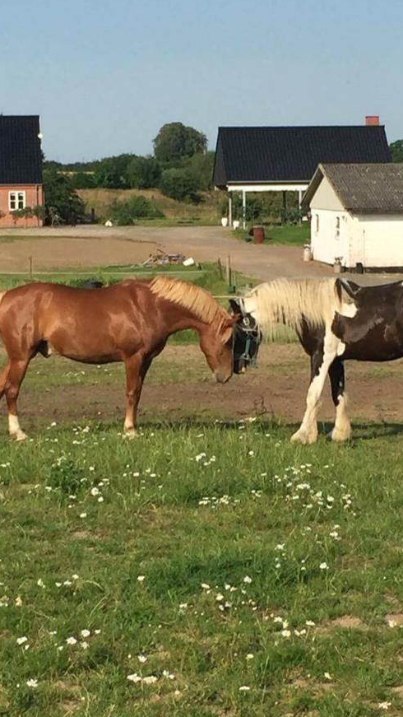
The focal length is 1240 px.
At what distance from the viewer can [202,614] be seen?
264 inches

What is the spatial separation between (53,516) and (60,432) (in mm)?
4413

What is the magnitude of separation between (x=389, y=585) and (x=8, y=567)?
2313 mm

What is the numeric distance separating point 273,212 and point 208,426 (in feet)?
207

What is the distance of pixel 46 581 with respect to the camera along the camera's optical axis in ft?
23.9

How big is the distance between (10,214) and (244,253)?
3111cm

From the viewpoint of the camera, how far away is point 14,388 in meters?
13.4

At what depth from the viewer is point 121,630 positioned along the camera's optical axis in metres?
6.41

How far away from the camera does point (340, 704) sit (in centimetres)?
536

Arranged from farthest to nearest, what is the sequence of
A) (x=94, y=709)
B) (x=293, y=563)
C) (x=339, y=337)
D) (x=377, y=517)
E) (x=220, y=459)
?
1. (x=339, y=337)
2. (x=220, y=459)
3. (x=377, y=517)
4. (x=293, y=563)
5. (x=94, y=709)

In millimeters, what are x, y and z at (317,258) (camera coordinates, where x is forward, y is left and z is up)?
(49566, -4612, 3971)

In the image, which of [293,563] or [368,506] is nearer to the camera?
[293,563]

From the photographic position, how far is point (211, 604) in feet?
22.6

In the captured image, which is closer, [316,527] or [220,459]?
[316,527]

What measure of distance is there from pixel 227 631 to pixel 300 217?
67.9 m

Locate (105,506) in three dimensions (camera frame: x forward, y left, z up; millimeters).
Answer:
(9316, 719, -1111)

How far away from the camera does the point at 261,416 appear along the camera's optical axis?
15275 mm

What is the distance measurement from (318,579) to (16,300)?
6.80 meters

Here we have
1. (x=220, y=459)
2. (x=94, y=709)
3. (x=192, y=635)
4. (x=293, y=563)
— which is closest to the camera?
(x=94, y=709)

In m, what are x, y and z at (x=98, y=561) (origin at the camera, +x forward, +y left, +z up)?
(7.86, 0.65, -1.28)

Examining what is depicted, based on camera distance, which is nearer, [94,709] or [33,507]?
[94,709]

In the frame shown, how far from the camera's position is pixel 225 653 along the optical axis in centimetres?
610

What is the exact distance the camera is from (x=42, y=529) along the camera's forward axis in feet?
28.6
